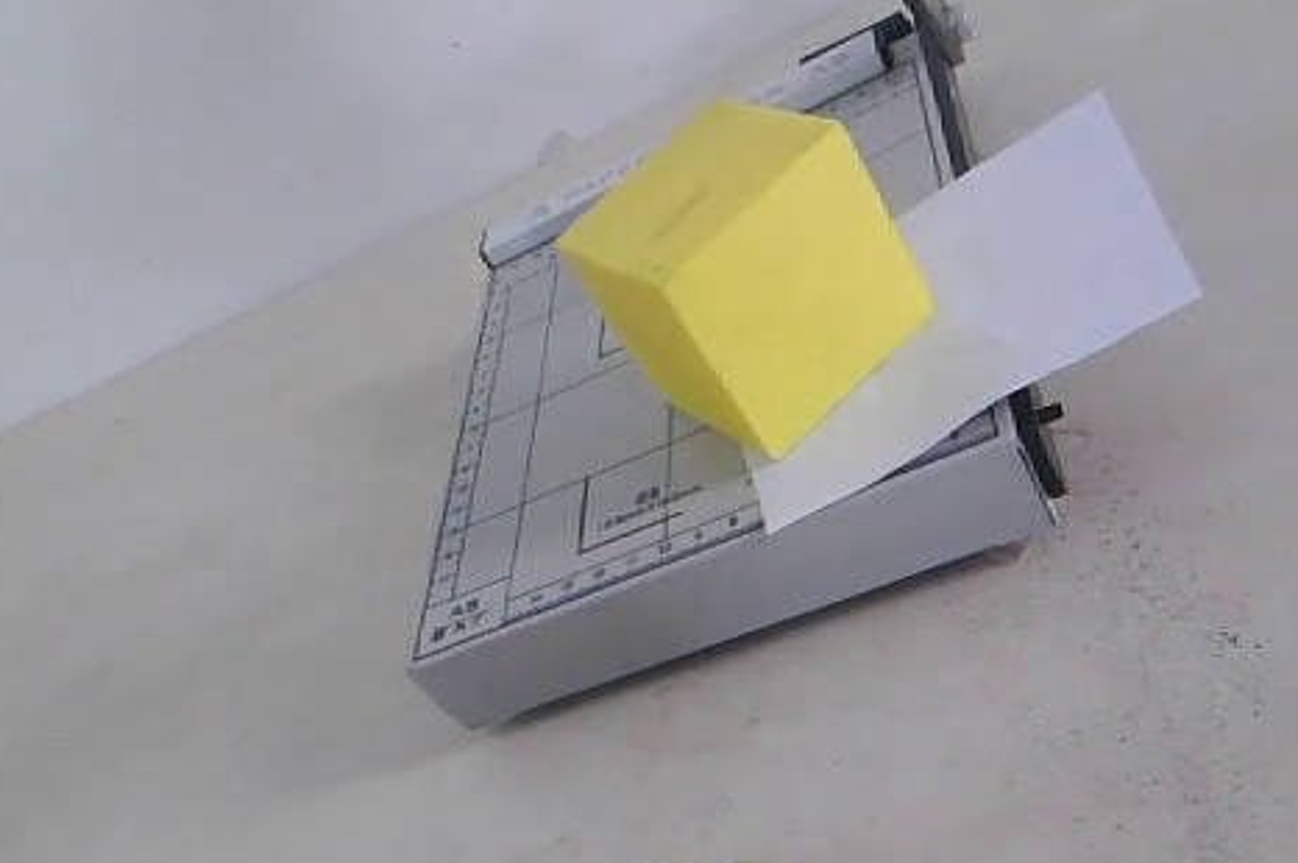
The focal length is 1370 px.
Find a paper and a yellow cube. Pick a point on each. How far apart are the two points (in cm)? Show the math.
Paper: pixel (1045, 249), depth ≈ 35.3 cm
Yellow cube: pixel (750, 268), depth ≈ 33.2 cm
Gap across the image ≈ 7.7 cm
Depth gap = 35.3 - 33.2 = 2.1 cm
Total distance = sqrt(gap across the image^2 + depth gap^2) = sqrt(7.7^2 + 2.1^2) = 8.0 cm
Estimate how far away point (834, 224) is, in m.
0.340
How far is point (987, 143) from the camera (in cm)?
48.3
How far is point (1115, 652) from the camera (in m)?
0.317
